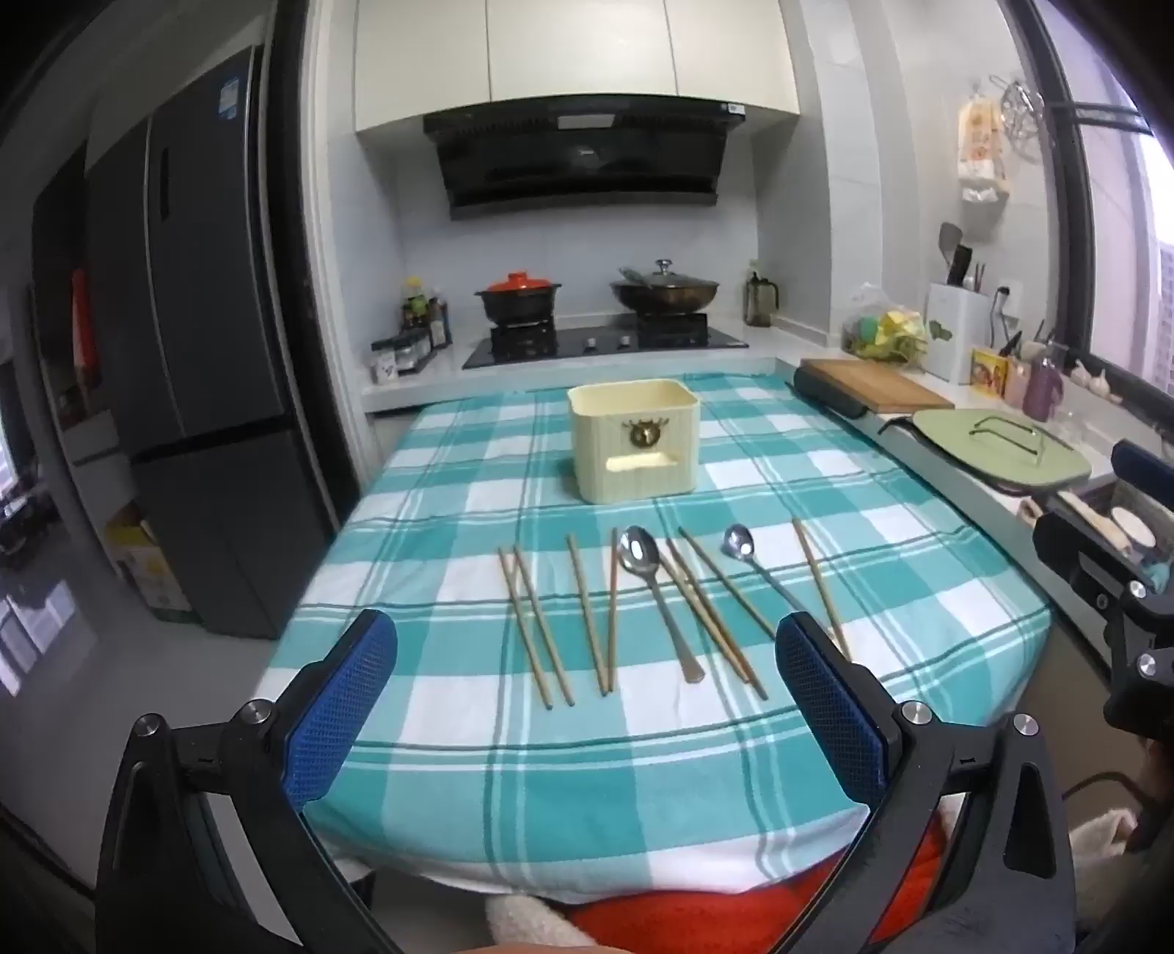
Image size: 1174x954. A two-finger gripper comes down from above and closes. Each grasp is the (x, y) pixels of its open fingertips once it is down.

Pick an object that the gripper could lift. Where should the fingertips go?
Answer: [[613, 555], [671, 555]]

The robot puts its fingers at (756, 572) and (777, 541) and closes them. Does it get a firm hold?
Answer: No

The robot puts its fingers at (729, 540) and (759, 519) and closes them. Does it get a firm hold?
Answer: No

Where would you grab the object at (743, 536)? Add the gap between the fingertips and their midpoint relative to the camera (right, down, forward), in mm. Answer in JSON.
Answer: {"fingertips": [[720, 551], [756, 539]], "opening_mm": 51, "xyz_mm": [171, 65, 476]}

